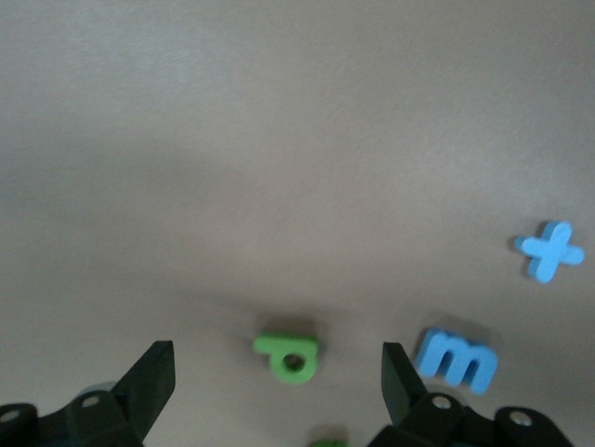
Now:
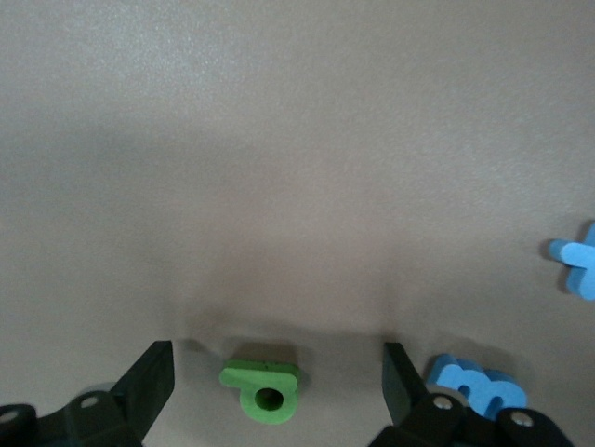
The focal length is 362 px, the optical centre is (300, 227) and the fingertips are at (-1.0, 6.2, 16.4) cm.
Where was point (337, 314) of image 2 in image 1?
[347, 296]
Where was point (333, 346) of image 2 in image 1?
[345, 320]
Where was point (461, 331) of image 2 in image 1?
[446, 309]
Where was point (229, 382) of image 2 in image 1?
[260, 350]
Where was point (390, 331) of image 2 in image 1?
[390, 309]
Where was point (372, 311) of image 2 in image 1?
[375, 293]
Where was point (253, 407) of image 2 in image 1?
[279, 370]
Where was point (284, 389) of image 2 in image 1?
[306, 355]
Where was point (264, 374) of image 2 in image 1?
[290, 343]
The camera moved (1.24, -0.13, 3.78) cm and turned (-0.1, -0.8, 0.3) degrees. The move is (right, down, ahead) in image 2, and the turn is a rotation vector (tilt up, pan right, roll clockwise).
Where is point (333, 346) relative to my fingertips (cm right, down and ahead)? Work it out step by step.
Same point in image 1: (345, 320)
Lens distortion: small
Without the rotation = (345, 320) rotated by (0.1, 0.8, -0.3) degrees = (351, 319)
Parallax in y = 319 − 346 = -27 px
Pixels from centre = 319 − 227 = 92 px
Depth = (focal length × move down − pixels from centre × move ahead) / parallax = (362 × (-0.13) − 92 × 3.78) / (-27) = (-47.06 − 347.76) / (-27) = -394.82 / (-27) = 14.6 cm
Right of the camera = (x − centre x) × depth / focal length = (333 − 300) × 14.6 / 362 = 1.3 cm
Down from the camera = (y − centre y) × depth / focal length = (346 − 227) × 14.6 / 362 = 4.8 cm
Offset = (right, down, depth) − fingertips = (1.3, 4.8, 14.6) − (-1.0, 6.2, 16.4) = (2.3, -1.4, -1.8) cm
Between the fingers? maybe
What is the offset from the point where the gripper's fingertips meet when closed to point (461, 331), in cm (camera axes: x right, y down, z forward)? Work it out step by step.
Same point in image 1: (446, 309)
Lens distortion: small
Without the rotation = (446, 309) rotated by (0.1, 0.8, -0.3) degrees = (452, 308)
Parallax in y = 308 − 331 = -23 px
Pixels from centre = 308 − 227 = 81 px
Depth = (focal length × move down − pixels from centre × move ahead) / parallax = (362 × (-0.13) − 81 × 3.78) / (-23) = (-47.06 − 306.18) / (-23) = -353.24 / (-23) = 15.4 cm
Right of the camera = (x − centre x) × depth / focal length = (461 − 300) × 15.4 / 362 = 6.8 cm
Down from the camera = (y − centre y) × depth / focal length = (331 − 227) × 15.4 / 362 = 4.4 cm
Offset = (right, down, depth) − fingertips = (6.8, 4.4, 15.4) − (-1.0, 6.2, 16.4) = (7.8, -1.8, -1.0) cm
Between the fingers? no
